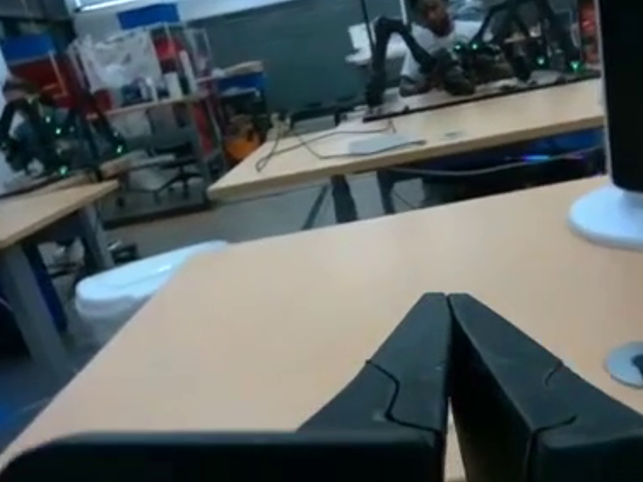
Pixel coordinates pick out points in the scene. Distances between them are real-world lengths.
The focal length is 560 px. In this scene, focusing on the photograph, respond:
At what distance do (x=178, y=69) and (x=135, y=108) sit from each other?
0.600 m

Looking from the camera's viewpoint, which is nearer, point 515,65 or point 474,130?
point 474,130

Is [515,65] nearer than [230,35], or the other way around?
[515,65]

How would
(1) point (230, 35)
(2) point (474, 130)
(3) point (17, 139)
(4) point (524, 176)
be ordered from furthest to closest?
1. (1) point (230, 35)
2. (3) point (17, 139)
3. (4) point (524, 176)
4. (2) point (474, 130)

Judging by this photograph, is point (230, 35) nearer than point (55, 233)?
No

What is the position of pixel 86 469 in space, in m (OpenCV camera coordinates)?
(-0.014, 0.014, 0.037)

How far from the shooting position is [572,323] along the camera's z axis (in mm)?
572

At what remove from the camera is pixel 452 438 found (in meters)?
0.455

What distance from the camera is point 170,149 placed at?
5.268 meters

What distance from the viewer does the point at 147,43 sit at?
5103 millimetres

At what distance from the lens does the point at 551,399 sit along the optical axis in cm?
6.2

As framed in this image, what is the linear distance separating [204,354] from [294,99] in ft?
14.377

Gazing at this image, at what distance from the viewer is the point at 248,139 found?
5032 millimetres

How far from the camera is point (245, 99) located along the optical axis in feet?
16.280

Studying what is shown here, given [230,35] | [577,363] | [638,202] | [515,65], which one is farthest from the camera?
[230,35]

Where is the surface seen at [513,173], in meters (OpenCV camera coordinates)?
(0.614, -0.215, 1.696)

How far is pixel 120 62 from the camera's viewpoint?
17.353ft

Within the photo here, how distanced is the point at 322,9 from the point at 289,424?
4544 mm

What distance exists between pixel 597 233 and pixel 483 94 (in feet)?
5.204

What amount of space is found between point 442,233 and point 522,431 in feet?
2.931

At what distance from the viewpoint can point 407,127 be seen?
183.4 centimetres

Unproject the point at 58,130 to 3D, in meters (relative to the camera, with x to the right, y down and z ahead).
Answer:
(-1.407, -0.603, 3.187)

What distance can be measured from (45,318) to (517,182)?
6.146 feet
